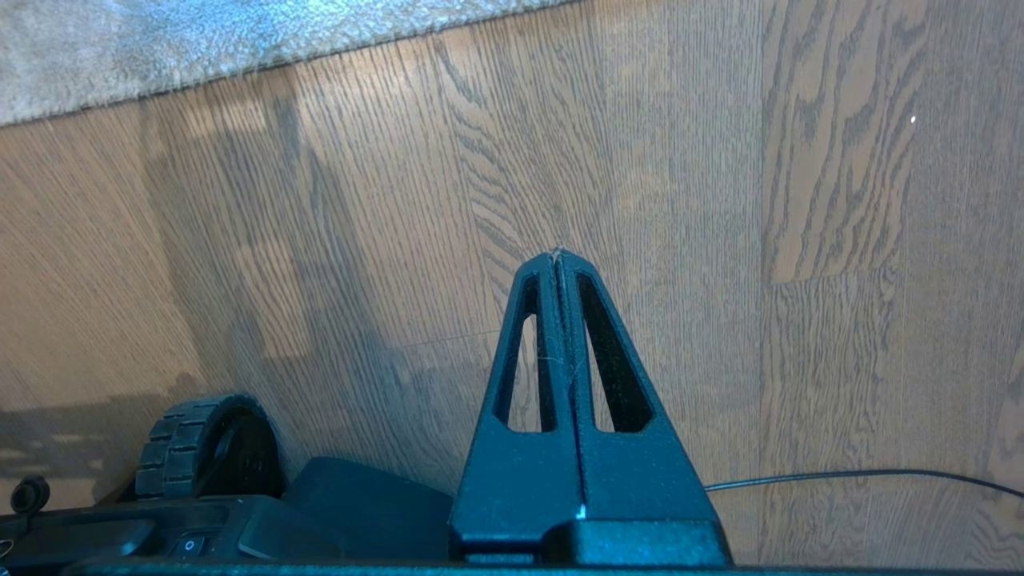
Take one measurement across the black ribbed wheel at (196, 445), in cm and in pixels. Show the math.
Physical size ~ 12.4 cm
Edge pixels: (143, 447), (276, 444)
Apparent size = sqrt((276 - 143)**2 + (447 - 444)**2) = 133 px
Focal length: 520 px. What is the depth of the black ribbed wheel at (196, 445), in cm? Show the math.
Depth = focal length * physical size / apparent size = 520 * 12.4 / 133 = 48.5 cm
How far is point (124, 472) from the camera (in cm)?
59.7
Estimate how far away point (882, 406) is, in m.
0.54
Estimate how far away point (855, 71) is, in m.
0.41
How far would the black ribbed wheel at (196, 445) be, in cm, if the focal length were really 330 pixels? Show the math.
Depth = focal length * physical size / apparent size = 330 * 12.4 / 133 = 30.8 cm
